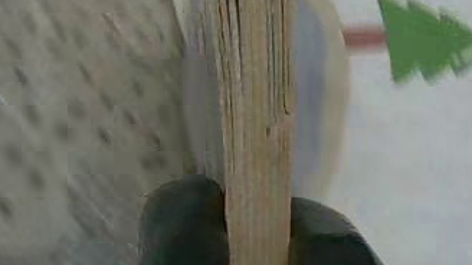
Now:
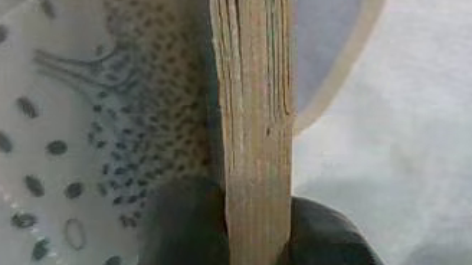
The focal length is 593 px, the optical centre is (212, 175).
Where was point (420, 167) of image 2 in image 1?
out of view
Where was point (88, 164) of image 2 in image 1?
out of view
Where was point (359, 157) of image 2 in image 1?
out of view
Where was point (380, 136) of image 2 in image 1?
out of view
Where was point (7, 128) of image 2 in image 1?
out of view
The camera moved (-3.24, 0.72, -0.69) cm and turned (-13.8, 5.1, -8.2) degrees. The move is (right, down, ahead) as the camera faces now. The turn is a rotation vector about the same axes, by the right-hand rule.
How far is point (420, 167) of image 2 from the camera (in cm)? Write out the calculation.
Match in image 1: out of view, so can't triangulate
Depth ~ 22.4 cm
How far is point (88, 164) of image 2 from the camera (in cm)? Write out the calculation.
Match in image 1: out of view, so can't triangulate
Depth ~ 21.1 cm
